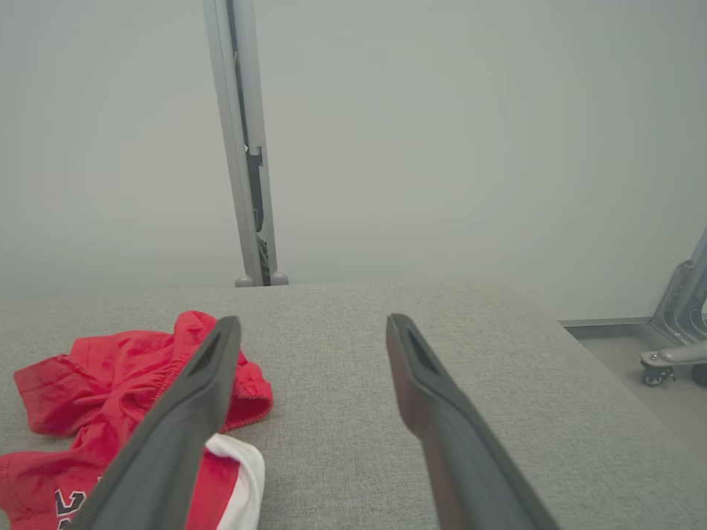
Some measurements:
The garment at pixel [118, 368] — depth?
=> Roughly 27.2 cm from the viewpoint.
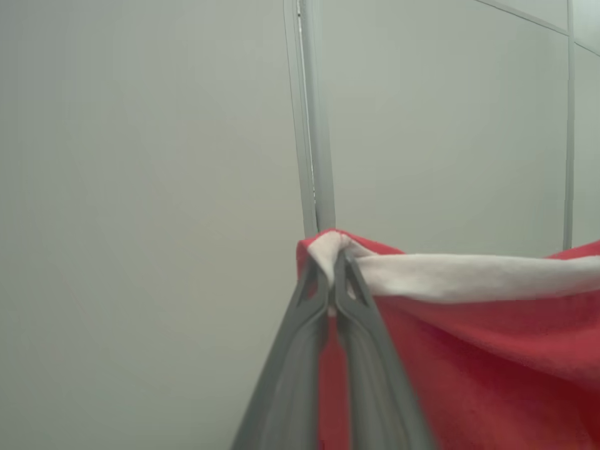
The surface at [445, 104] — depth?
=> Roughly 70.9 cm from the viewpoint.
